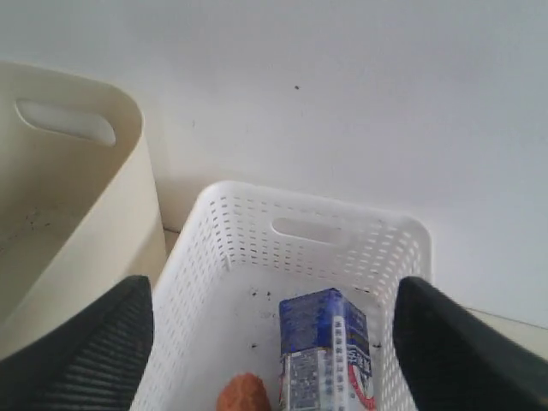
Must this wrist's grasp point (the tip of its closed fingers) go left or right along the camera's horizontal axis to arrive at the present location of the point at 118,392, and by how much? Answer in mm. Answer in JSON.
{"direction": "left", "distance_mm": 36}

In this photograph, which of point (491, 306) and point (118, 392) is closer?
point (118, 392)

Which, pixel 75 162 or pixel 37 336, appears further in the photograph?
pixel 75 162

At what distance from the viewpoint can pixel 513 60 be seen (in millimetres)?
175

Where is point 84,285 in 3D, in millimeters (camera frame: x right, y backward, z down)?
(-90, -205, 47)

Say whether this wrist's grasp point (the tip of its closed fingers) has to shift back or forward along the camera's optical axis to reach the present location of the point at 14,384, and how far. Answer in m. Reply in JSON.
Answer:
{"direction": "back", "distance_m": 0.054}

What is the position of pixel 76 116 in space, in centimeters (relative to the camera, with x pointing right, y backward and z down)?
(-13.2, -28.7, -4.9)

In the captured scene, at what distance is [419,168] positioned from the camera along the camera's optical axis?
233 millimetres

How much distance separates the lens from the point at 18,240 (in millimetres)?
350

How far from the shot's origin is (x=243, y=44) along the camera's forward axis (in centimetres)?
20.9

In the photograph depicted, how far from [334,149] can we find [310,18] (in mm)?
77

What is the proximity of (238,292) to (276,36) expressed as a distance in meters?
0.193

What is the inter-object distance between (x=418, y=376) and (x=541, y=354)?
0.252m

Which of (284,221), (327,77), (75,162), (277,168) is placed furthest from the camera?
(75,162)

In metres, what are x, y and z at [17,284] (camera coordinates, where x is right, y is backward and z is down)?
(-0.193, -0.324, 0.073)

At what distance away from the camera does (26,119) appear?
0.303 m

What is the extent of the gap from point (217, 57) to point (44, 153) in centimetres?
18.0

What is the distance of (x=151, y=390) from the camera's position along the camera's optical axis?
0.775 feet

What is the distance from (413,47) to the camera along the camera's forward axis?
18.4 centimetres

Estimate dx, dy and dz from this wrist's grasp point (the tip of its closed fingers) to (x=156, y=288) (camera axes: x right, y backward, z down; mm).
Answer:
(-64, -107, 19)

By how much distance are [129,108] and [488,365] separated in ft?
0.746

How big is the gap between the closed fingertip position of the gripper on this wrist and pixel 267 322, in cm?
19.4

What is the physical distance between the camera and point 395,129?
0.219 m

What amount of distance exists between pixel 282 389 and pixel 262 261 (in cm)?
10.5

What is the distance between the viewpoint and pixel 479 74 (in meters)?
0.184

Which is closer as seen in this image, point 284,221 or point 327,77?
point 327,77

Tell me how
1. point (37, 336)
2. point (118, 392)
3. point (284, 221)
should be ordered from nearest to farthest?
point (118, 392) < point (37, 336) < point (284, 221)
